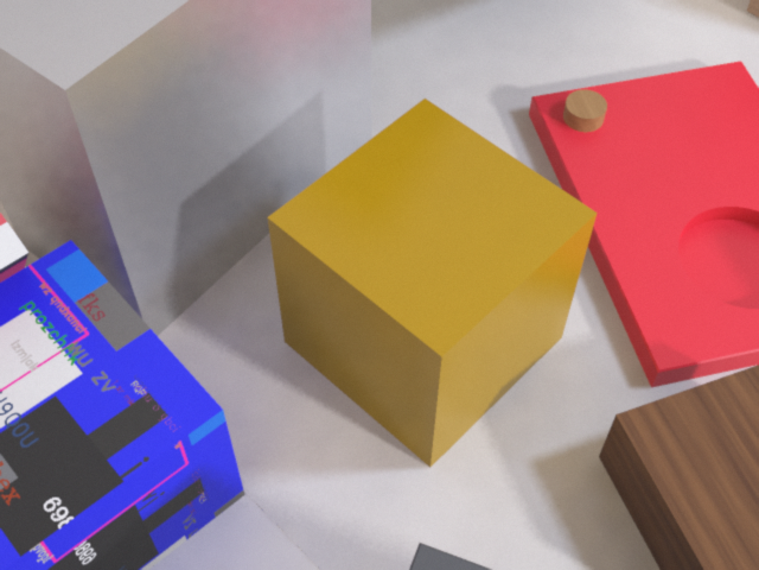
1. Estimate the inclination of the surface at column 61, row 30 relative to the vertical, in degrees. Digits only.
90
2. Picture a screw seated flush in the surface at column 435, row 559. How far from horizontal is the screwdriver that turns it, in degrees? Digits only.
90
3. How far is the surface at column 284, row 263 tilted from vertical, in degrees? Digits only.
0
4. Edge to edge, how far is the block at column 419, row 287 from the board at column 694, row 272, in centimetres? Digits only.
2
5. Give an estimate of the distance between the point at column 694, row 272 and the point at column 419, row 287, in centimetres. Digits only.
11
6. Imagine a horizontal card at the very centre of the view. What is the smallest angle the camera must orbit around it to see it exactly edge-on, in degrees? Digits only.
55
